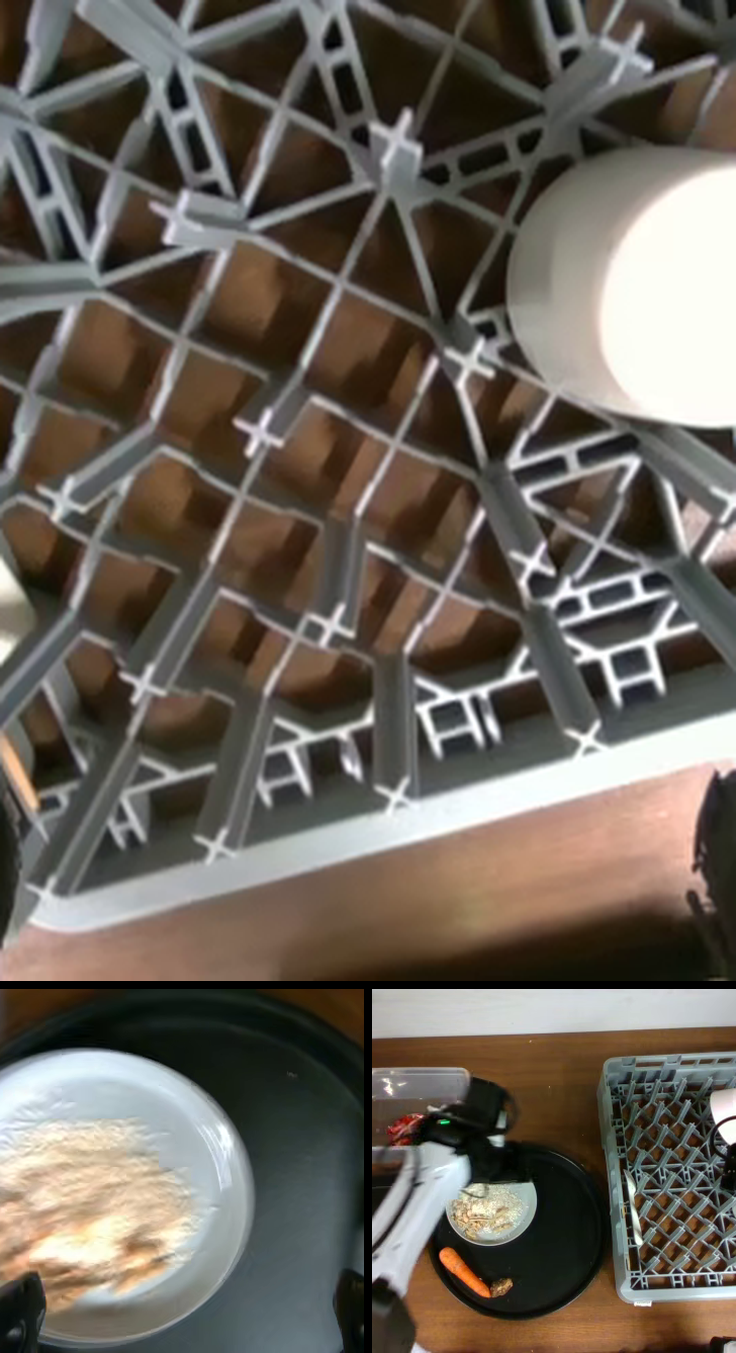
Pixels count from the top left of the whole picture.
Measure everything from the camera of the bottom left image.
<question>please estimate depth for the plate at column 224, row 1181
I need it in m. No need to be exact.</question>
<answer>Its depth is about 0.22 metres.</answer>
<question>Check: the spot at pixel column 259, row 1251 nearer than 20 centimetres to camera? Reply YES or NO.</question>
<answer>NO.</answer>
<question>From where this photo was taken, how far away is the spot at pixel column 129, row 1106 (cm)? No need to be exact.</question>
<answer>21 centimetres from the camera.</answer>
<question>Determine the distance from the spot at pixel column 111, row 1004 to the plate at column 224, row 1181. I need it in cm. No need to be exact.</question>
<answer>Approximately 13 centimetres.</answer>
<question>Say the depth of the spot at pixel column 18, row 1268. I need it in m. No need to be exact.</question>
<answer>It's about 0.20 metres away.</answer>
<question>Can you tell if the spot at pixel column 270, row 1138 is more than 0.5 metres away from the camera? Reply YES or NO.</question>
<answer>NO.</answer>
